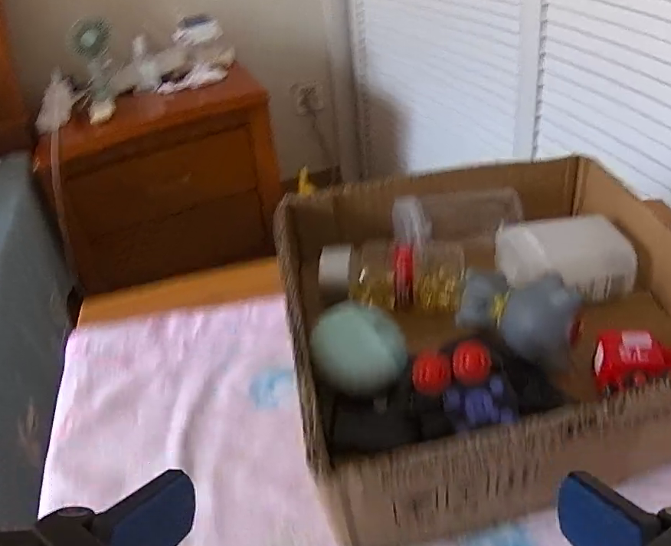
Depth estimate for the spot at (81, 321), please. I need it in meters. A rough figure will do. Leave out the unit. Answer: 0.44
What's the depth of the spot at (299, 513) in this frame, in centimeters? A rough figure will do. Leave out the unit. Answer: 28
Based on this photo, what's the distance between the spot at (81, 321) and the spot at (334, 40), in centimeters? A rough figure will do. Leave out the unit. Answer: 123
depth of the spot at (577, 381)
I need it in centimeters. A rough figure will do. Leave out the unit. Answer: 31
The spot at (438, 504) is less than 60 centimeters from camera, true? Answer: Yes.
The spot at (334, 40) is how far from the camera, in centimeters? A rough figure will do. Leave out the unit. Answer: 145
